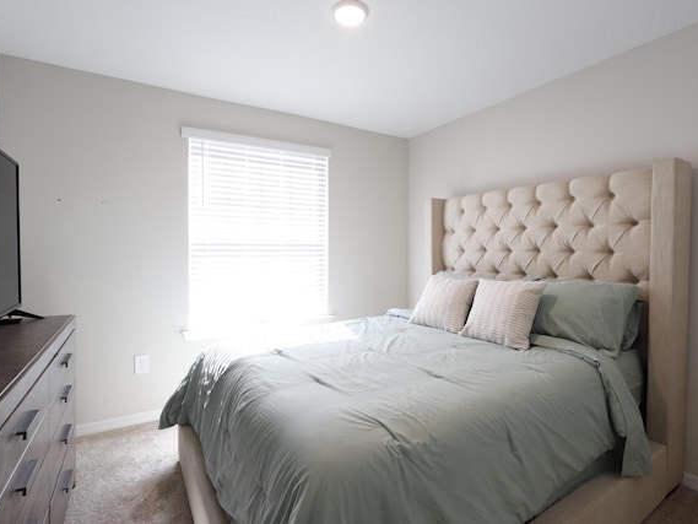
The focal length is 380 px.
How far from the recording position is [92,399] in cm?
262

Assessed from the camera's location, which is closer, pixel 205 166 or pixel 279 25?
pixel 279 25

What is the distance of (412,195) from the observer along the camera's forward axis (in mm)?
3893

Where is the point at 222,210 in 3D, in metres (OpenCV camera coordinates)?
(-0.98, -0.40, 3.02)

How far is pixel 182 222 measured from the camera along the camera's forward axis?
2868 mm

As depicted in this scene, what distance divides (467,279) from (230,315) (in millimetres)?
1853

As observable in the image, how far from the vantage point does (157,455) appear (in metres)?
2.35

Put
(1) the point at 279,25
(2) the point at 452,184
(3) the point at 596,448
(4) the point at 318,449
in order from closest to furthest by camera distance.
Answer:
(4) the point at 318,449, (3) the point at 596,448, (1) the point at 279,25, (2) the point at 452,184

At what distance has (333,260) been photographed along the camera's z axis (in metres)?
3.50

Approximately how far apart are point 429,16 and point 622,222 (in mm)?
1527

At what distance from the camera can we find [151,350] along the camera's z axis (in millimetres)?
2794

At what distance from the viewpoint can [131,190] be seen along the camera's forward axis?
271 cm

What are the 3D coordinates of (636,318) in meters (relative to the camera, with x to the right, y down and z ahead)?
(1.52, 0.30, 1.99)

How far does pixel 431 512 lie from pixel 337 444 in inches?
12.1

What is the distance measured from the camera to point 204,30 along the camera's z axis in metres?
2.05

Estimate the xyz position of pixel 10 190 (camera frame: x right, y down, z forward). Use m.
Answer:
(-1.50, -0.31, 1.73)

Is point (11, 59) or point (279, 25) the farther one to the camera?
point (11, 59)

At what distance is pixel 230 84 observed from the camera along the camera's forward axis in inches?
106

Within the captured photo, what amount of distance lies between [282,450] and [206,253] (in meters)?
2.16

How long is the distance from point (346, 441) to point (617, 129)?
7.87ft

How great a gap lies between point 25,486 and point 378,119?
318cm

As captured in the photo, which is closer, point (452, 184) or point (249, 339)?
point (249, 339)

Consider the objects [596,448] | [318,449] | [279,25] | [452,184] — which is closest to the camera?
[318,449]
